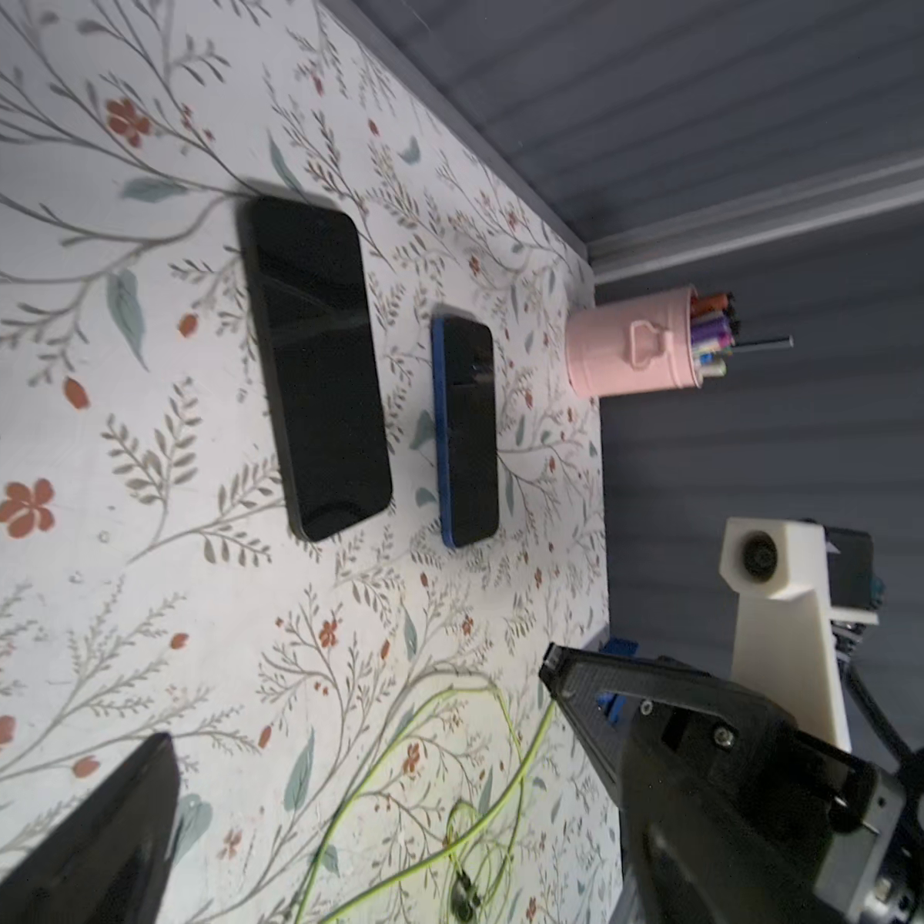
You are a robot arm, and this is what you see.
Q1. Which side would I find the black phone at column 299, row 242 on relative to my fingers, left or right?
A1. left

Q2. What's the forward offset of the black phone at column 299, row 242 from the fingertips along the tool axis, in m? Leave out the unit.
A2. 0.199

